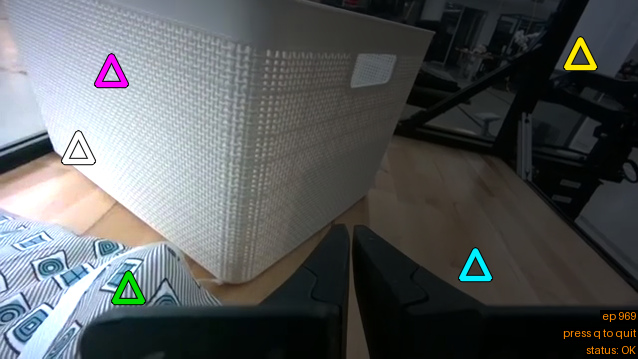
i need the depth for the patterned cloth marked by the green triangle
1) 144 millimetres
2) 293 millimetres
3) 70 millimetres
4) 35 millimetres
1)
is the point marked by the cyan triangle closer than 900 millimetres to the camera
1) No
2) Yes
2)
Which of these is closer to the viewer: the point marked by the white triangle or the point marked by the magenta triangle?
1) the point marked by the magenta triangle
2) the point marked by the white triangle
1)
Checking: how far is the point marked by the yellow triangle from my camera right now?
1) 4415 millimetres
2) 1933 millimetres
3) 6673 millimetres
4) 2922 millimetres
4)
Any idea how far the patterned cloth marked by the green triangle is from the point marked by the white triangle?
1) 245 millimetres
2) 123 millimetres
1)
